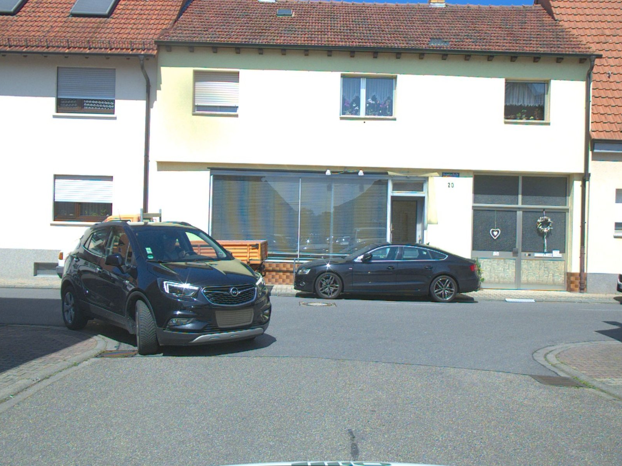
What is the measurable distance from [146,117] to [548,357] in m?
13.3

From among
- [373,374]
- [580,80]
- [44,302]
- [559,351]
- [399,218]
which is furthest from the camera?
[399,218]

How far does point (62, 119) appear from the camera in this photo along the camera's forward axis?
59.6 feet

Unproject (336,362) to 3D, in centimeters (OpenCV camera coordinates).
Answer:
(30, 147, 749)

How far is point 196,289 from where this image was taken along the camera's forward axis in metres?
7.64

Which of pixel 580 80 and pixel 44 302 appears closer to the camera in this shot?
pixel 44 302

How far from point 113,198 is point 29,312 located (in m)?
7.02

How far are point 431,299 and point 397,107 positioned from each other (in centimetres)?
556

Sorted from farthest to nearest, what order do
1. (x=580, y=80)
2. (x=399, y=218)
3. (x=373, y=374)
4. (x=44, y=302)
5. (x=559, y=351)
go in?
(x=399, y=218) > (x=580, y=80) > (x=44, y=302) > (x=559, y=351) > (x=373, y=374)

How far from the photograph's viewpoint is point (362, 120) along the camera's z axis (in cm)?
1798

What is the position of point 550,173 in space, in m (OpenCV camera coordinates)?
(6.94, -1.66, 18.23)

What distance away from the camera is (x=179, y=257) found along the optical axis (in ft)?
31.4

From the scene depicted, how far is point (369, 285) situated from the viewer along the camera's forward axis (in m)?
15.2

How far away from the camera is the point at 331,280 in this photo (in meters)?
15.3

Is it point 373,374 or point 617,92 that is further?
point 617,92

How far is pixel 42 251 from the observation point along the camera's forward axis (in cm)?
1813

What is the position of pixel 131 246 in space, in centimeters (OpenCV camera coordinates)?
(-249, 18, 870)

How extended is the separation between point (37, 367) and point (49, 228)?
12.2 meters

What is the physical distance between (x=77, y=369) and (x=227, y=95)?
40.7 feet

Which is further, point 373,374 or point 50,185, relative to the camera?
point 50,185

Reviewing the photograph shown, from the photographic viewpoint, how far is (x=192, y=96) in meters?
18.1

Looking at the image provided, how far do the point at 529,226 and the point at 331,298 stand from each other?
275 inches

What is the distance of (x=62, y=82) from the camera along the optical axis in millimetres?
18246
